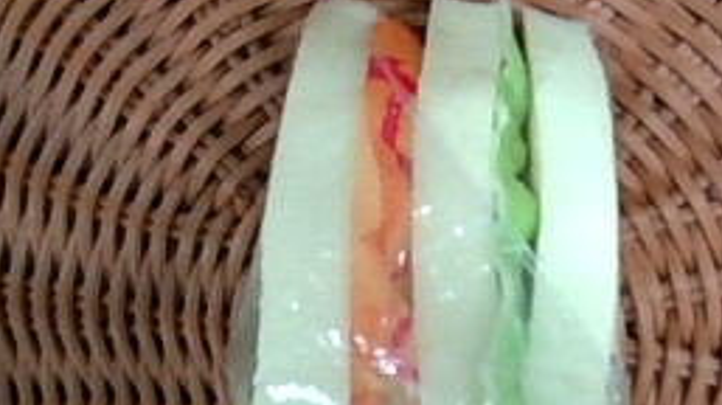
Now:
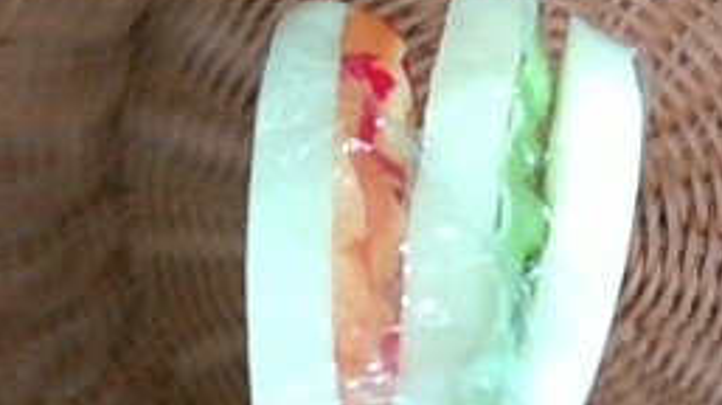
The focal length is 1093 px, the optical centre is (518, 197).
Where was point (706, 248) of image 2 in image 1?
[692, 367]
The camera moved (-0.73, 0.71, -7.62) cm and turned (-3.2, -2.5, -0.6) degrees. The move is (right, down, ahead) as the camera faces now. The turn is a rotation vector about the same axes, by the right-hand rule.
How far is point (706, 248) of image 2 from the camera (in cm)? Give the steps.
Match in image 1: (692, 367)
Lens distortion: small
Without the rotation = (692, 367) rotated by (3.2, 2.5, 0.6) degrees = (738, 308)
Disparity in y = 308 − 248 = 60 px
Pixels from centre = 308 − 197 = 111 px
Depth = (focal length × move down − pixels from centre × move ahead) / disparity = (1093 × 0.71 − 111 × (-7.62)) / 60 = (776.03 − (-845.82)) / 60 = 1621.85 / 60 = 27.0 cm
